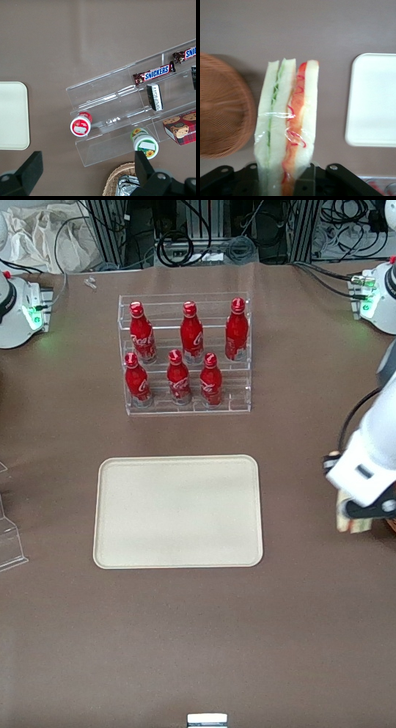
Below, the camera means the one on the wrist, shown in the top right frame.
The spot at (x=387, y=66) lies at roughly 0.40m from the camera.
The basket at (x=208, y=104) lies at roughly 0.45m from the camera.
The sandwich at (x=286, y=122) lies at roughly 0.12m from the camera.
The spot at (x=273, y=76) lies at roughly 0.15m from the camera.
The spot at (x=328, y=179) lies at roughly 0.11m from the camera.
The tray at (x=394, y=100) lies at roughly 0.42m from the camera.
